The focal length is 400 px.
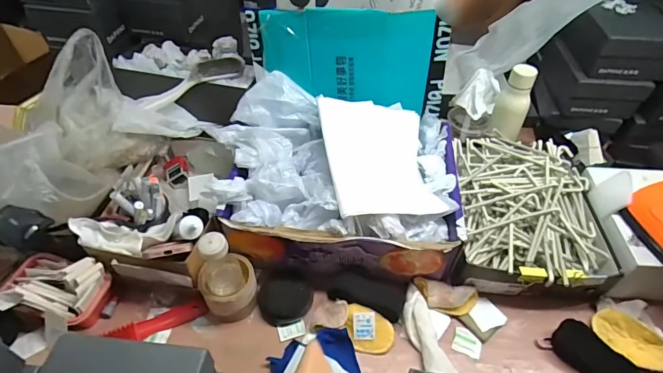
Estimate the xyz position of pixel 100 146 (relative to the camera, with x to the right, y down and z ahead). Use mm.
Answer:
(-422, -74, 740)

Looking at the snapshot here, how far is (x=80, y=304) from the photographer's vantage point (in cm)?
63.6

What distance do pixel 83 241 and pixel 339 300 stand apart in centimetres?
42.6

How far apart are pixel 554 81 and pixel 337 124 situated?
61.0cm

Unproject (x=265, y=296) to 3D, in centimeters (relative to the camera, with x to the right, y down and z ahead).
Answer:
(-11.4, 19.0, 69.9)

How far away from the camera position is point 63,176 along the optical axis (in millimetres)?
668

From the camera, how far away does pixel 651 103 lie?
0.88 metres

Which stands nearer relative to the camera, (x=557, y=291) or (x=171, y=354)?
(x=171, y=354)

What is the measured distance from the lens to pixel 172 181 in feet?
2.67

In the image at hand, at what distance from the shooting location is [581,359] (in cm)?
63.9

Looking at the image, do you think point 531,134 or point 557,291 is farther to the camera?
point 531,134

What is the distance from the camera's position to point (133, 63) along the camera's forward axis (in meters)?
0.83

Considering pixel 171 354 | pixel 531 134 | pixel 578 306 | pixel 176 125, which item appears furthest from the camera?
pixel 531 134

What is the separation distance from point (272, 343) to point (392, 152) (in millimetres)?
394

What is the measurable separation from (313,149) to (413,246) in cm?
25.7

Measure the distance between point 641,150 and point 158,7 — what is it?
3.860 feet

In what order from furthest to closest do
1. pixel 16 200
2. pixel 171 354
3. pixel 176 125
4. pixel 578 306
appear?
pixel 176 125 → pixel 578 306 → pixel 16 200 → pixel 171 354

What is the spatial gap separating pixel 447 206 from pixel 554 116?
18.54 inches

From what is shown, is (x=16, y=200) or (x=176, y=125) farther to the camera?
(x=176, y=125)

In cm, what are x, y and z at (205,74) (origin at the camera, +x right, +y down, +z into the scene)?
(-24.6, -21.8, 78.7)

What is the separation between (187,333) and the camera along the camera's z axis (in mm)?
675

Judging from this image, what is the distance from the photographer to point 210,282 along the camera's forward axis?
0.66 m

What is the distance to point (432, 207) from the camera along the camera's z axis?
0.67 meters
